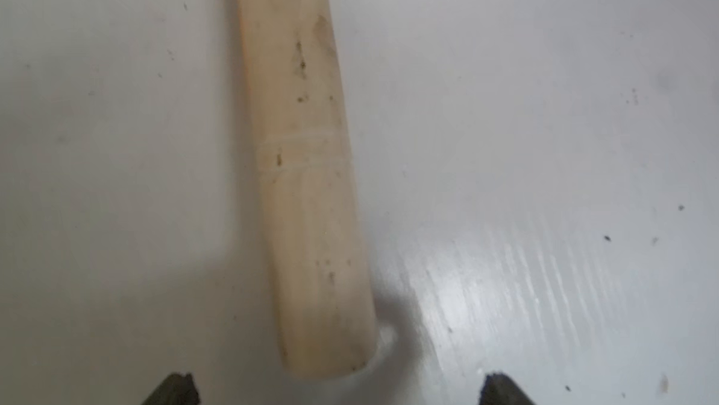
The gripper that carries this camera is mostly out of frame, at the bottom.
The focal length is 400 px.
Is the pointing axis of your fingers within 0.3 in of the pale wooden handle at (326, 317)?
No.
